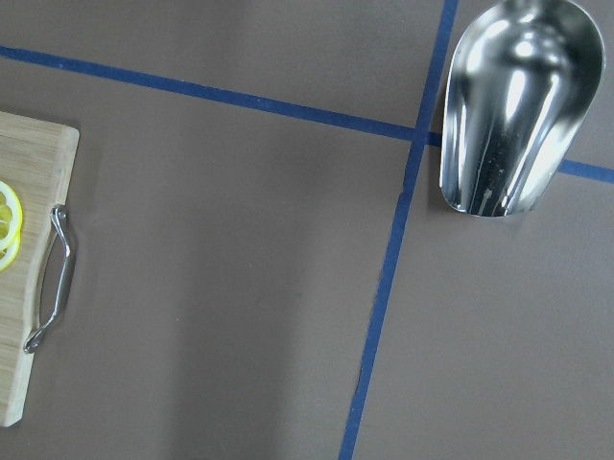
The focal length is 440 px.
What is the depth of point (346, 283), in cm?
33.9
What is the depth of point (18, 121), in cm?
33.7
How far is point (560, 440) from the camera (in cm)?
33.0
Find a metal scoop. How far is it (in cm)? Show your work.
Pixel: (517, 96)
Edge pixels: (444, 101), (585, 113)
Apparent size = sqrt((585 - 444)^2 + (113 - 101)^2) = 142 px
True size ≈ 9.2 cm
Depth = focal length * true size / apparent size = 440 * 9.2 / 142 = 28.5 cm
